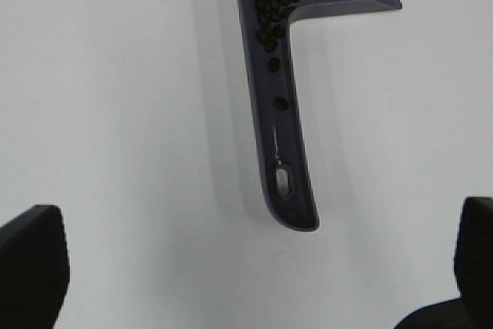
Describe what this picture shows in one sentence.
A dark plastic tool with a long handle lies on a pale surface, with small dark bean-like pieces in it and black gripper fingers at the edges of the view.

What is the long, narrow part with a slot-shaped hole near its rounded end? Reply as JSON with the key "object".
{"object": "handle"}

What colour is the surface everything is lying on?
The surface is a pale greyish white.

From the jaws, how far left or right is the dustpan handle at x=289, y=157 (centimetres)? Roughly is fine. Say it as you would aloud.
right: two centimetres

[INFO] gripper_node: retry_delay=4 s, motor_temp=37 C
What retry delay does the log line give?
4 s

